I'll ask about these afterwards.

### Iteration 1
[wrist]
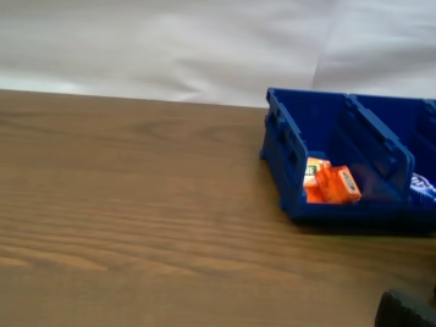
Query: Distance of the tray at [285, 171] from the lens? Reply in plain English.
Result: The camera sees the tray at [285, 171] at a depth of 411 mm.
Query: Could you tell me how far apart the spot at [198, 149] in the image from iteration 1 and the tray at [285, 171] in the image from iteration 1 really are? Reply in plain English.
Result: Measured in 3D, the distance from the spot at [198, 149] in the image from iteration 1 to the tray at [285, 171] in the image from iteration 1 is 134 mm.

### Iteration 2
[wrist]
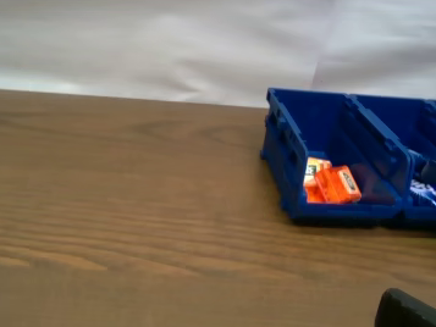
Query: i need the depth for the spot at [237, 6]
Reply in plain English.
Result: From the viewpoint of this photo, the spot at [237, 6] is 548 mm away.

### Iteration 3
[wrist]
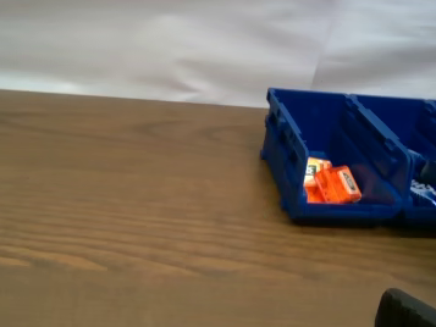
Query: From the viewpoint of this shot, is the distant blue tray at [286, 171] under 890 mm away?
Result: Yep.
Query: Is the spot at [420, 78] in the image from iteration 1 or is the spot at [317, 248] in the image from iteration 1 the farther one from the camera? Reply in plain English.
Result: Of the spot at [420, 78] in the image from iteration 1 and the spot at [317, 248] in the image from iteration 1, the one with the larger depth is the spot at [420, 78] in the image from iteration 1.
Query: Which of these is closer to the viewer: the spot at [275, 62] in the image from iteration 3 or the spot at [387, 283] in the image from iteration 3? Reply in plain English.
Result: Weighing the spot at [275, 62] in the image from iteration 3 against the spot at [387, 283] in the image from iteration 3 for camera distance, the nearer is the spot at [387, 283] in the image from iteration 3.

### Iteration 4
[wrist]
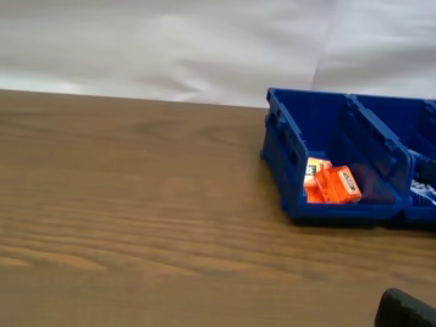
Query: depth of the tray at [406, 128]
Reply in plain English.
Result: The tray at [406, 128] lies at roughly 524 mm from the camera.
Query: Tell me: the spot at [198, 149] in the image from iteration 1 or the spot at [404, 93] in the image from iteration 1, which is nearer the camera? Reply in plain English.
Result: Between the spot at [198, 149] in the image from iteration 1 and the spot at [404, 93] in the image from iteration 1, the one closer to the camera is the spot at [198, 149] in the image from iteration 1.
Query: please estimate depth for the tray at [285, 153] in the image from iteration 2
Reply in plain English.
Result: From the lens, the tray at [285, 153] in the image from iteration 2 is about 414 mm away.

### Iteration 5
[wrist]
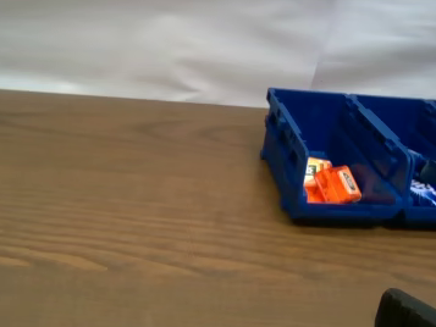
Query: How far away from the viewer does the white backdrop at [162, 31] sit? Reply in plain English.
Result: The distance from the camera to the white backdrop at [162, 31] is 561 mm.
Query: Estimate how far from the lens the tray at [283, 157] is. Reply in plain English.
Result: The distance between the lens and the tray at [283, 157] is 417 mm.

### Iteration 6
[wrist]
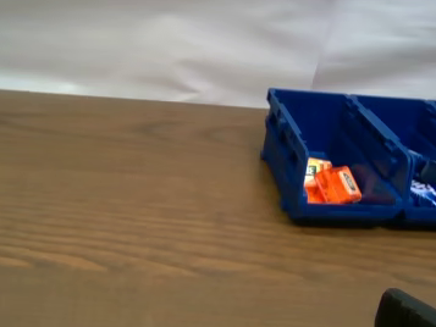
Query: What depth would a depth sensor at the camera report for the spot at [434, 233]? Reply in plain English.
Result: From the viewpoint of this photo, the spot at [434, 233] is 419 mm away.
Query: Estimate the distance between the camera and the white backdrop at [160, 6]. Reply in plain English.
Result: From the lens, the white backdrop at [160, 6] is about 542 mm away.
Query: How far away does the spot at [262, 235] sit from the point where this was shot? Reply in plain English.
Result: Seen from the camera, the spot at [262, 235] lies at a depth of 380 mm.
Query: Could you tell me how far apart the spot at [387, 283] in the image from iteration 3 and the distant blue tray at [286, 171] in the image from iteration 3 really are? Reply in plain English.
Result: Taking depth into account, the spot at [387, 283] in the image from iteration 3 and the distant blue tray at [286, 171] in the image from iteration 3 are 134 mm apart.
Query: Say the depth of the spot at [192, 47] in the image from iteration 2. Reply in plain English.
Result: The distance between the lens and the spot at [192, 47] in the image from iteration 2 is 576 mm.
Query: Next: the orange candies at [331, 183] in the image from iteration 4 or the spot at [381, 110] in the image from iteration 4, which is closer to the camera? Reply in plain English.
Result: Between the orange candies at [331, 183] in the image from iteration 4 and the spot at [381, 110] in the image from iteration 4, the one that comes first in depth is the orange candies at [331, 183] in the image from iteration 4.
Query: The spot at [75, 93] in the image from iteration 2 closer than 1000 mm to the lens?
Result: Yep.
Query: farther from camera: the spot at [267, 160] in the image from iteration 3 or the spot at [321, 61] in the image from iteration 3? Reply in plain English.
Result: Comparing the spot at [321, 61] in the image from iteration 3 and the spot at [267, 160] in the image from iteration 3, the more distant object is the spot at [321, 61] in the image from iteration 3.
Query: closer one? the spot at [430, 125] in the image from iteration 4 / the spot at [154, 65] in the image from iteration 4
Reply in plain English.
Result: Looking at the spot at [430, 125] in the image from iteration 4 and the spot at [154, 65] in the image from iteration 4, the camera sits closer to the spot at [430, 125] in the image from iteration 4.
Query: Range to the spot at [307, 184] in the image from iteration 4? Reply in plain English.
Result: The spot at [307, 184] in the image from iteration 4 is at a depth of 403 mm.
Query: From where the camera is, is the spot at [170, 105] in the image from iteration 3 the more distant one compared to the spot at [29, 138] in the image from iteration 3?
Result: Yep.
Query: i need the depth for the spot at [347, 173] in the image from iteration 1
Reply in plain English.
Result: The depth of the spot at [347, 173] in the image from iteration 1 is 413 mm.
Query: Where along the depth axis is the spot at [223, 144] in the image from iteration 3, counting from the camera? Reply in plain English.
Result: The distance from the camera to the spot at [223, 144] in the image from iteration 3 is 522 mm.
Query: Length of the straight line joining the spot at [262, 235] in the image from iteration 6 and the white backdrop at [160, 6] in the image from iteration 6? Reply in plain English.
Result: A string stretched from the spot at [262, 235] in the image from iteration 6 to the white backdrop at [160, 6] in the image from iteration 6 would measure 351 mm.
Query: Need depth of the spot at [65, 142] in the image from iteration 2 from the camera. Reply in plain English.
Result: The camera sees the spot at [65, 142] in the image from iteration 2 at a depth of 477 mm.
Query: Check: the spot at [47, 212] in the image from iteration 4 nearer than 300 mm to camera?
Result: Nope.
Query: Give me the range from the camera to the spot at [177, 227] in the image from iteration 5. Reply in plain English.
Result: The spot at [177, 227] in the image from iteration 5 has a depth from the camera of 374 mm.
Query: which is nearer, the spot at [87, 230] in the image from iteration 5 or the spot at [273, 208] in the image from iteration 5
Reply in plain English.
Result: Comparing the spot at [87, 230] in the image from iteration 5 with the spot at [273, 208] in the image from iteration 5, the nearer to the camera is the spot at [87, 230] in the image from iteration 5.
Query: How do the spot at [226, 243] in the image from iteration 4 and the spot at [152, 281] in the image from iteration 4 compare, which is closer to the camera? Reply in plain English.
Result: Between the spot at [226, 243] in the image from iteration 4 and the spot at [152, 281] in the image from iteration 4, the lens is nearest to the spot at [152, 281] in the image from iteration 4.
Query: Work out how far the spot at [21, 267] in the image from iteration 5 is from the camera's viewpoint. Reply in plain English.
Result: The depth of the spot at [21, 267] in the image from iteration 5 is 304 mm.
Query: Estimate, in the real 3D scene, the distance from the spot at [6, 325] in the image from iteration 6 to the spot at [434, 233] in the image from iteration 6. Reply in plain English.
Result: The real-world distance between the spot at [6, 325] in the image from iteration 6 and the spot at [434, 233] in the image from iteration 6 is approximately 398 mm.
